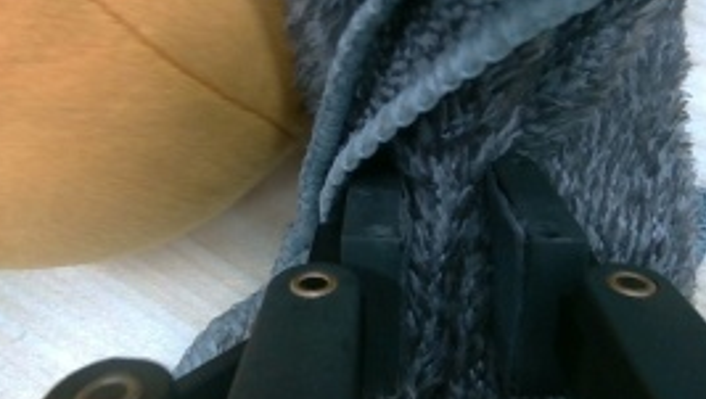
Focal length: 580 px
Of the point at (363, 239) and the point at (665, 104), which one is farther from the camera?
The point at (665, 104).
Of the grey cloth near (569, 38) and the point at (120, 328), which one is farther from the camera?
The point at (120, 328).
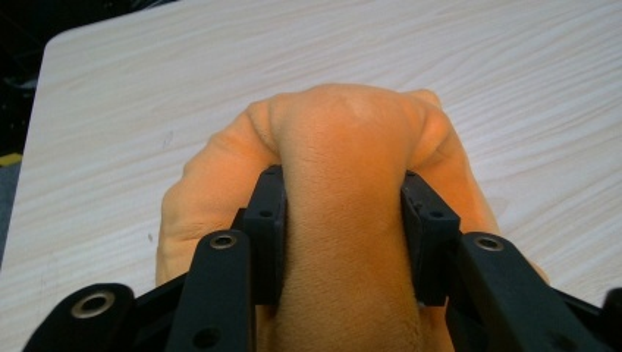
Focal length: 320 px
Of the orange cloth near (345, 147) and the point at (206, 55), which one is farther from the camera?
The point at (206, 55).
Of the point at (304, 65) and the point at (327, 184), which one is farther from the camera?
The point at (304, 65).
